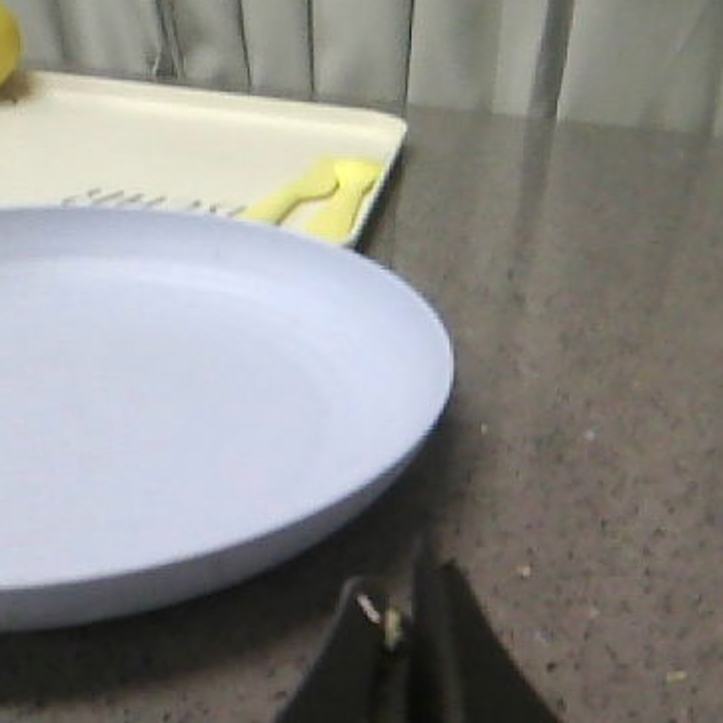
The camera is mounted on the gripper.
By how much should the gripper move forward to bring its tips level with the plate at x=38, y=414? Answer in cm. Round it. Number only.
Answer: 18
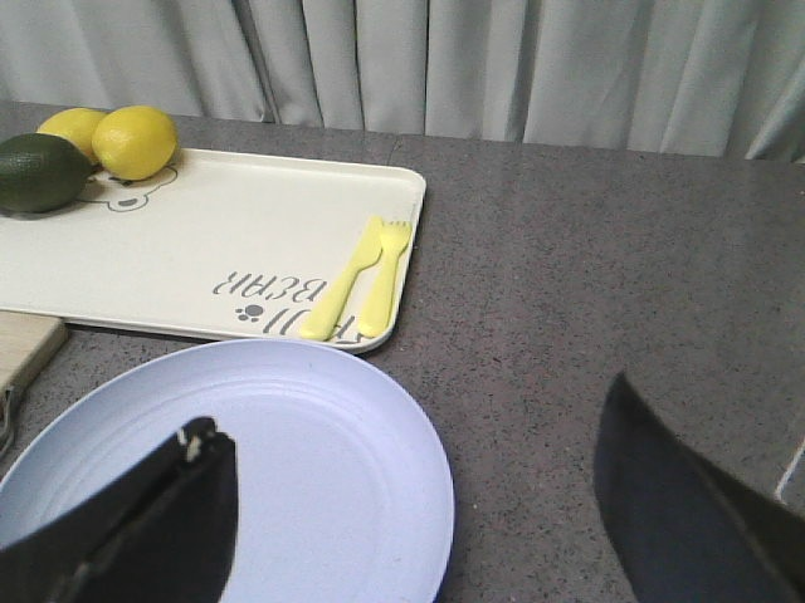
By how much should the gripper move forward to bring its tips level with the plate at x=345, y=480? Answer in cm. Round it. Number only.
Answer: 19
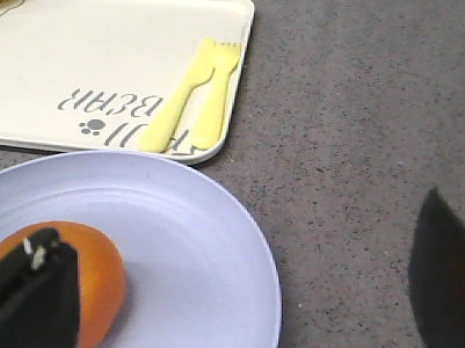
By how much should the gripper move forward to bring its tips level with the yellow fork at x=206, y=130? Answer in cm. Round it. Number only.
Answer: 31
